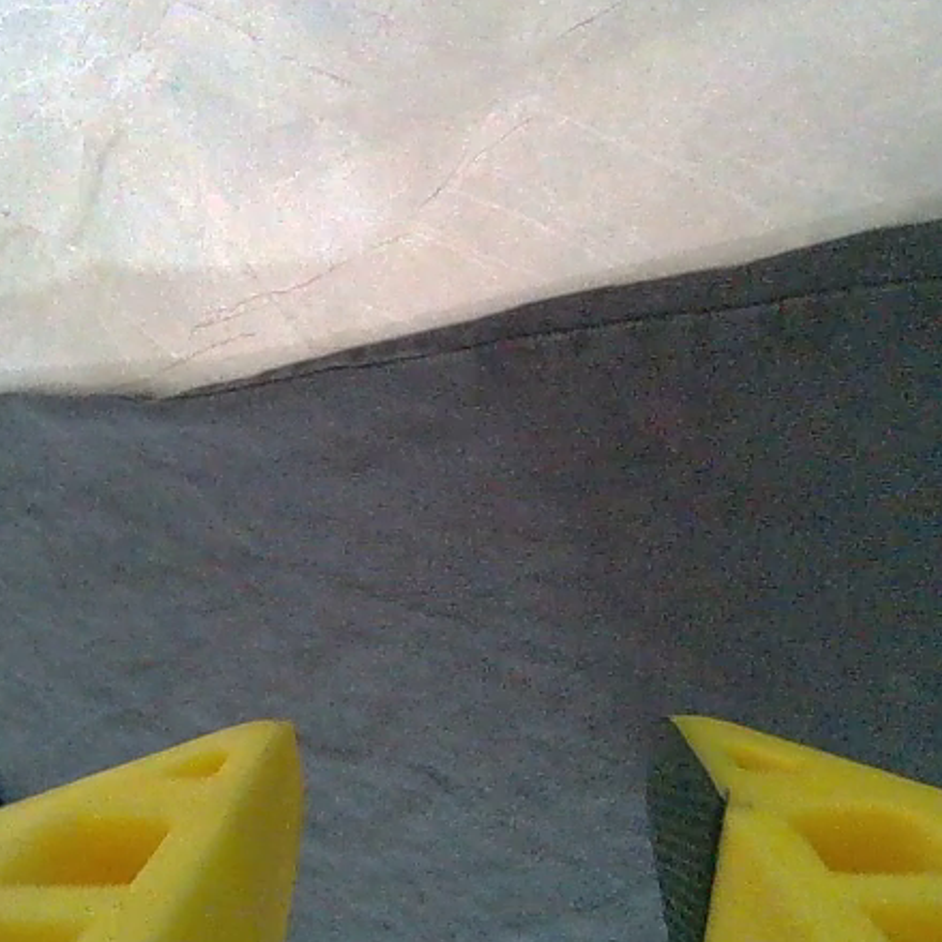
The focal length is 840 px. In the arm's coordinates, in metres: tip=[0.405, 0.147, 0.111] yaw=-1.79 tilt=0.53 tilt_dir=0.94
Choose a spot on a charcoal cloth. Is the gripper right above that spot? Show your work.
Charcoal cloth: at (643, 529)
Spot straight below the gripper: (691, 506)
Error right in the image ≈ -0.011 m
Error up in the image ≈ -0.007 m
Image right, in the arm's axes = (cos(yaw), sin(yaw)) = (cos(-1.79), sin(-1.79)) = (-0.217, -0.976)
Image up, in the arm's axes = (-sin(yaw), cos(yaw)) = (0.976, -0.217)
Move = error right × image right + error up × image up = -0.011 × (-0.217, -0.976) + (-0.007) × (0.976, -0.217) = (-0.004, 0.012) m
Goal = tip + move = (0.405, 0.147) + (-0.004, 0.012) = (0.401, 0.159) m
Length of the move = √((-0.004)² + 0.012²) = 0.013 m
Lined up (within 0.02 m)? 0.013 < 0.02, so yes
